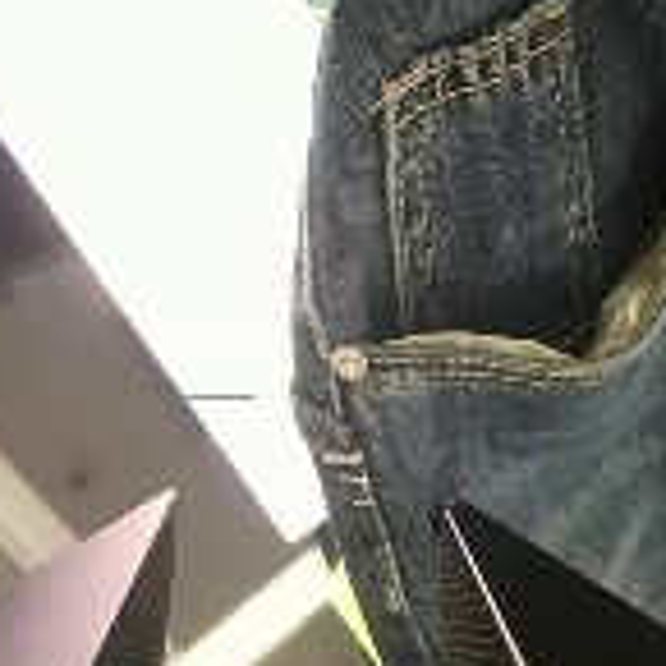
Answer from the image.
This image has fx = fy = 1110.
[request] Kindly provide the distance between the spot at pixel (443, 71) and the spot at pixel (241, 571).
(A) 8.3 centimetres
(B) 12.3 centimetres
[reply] (B) 12.3 centimetres
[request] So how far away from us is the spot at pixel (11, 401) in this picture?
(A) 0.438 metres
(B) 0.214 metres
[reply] (B) 0.214 metres
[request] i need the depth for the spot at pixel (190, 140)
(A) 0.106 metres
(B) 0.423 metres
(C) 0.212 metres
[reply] (C) 0.212 metres
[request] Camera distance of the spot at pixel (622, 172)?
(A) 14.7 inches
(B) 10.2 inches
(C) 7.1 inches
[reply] (B) 10.2 inches
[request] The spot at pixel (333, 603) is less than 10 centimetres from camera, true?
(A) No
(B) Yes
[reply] (A) No
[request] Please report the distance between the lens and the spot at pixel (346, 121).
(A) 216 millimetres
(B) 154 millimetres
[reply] (A) 216 millimetres
